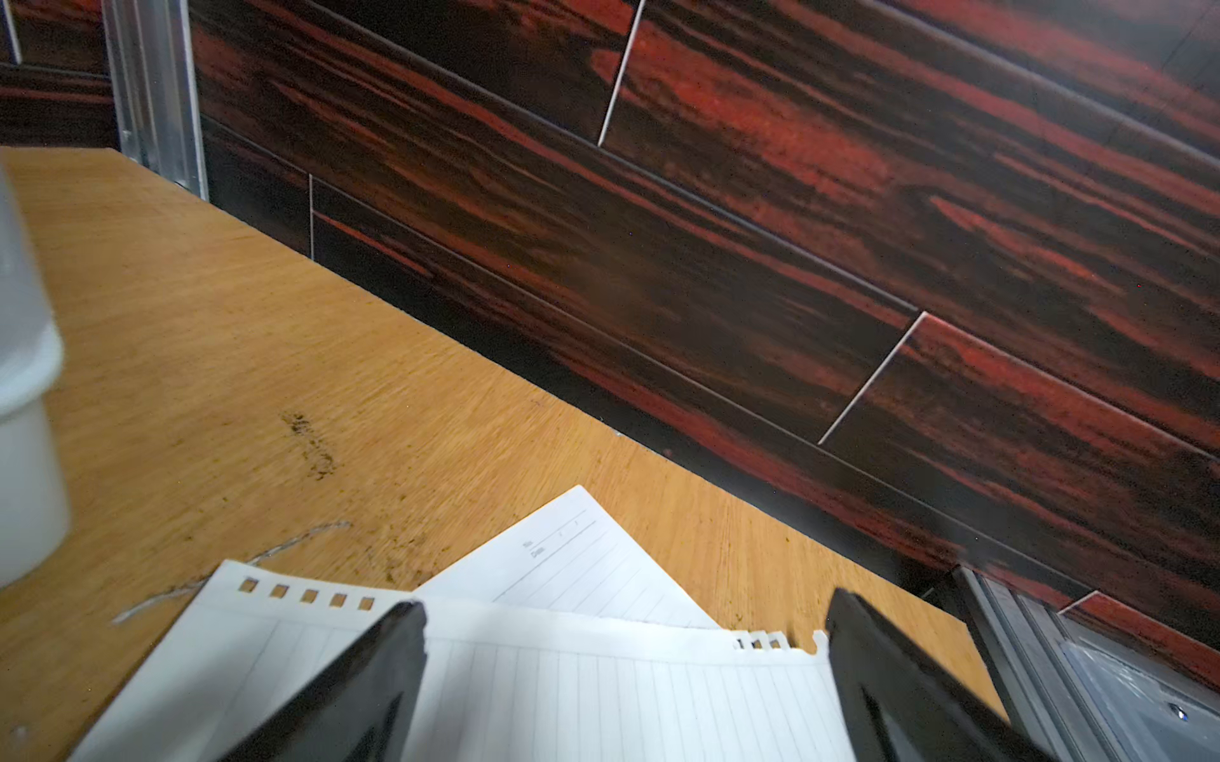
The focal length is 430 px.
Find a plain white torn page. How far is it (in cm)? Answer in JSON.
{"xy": [565, 562], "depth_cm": 20.3}
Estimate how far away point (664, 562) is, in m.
0.228
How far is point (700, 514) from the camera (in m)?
0.271
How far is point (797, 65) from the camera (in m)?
0.239
